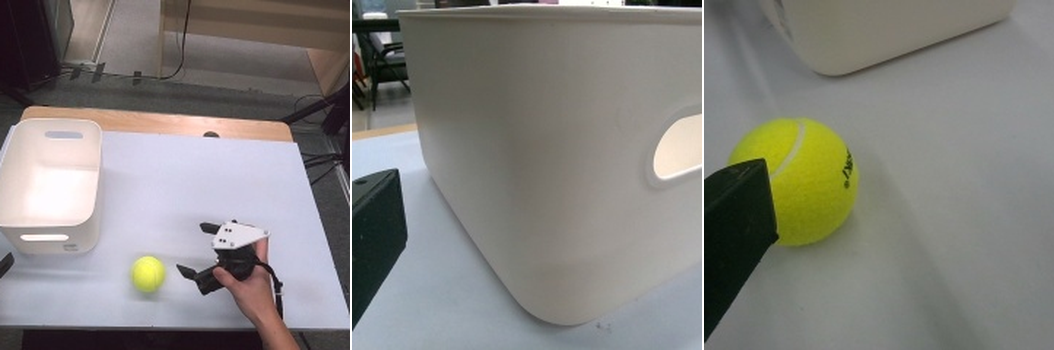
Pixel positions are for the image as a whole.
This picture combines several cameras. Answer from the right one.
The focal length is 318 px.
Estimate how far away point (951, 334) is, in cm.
15.6
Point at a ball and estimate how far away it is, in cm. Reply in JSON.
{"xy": [796, 180], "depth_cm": 14.1}
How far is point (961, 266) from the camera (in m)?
0.178
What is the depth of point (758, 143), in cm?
14.7
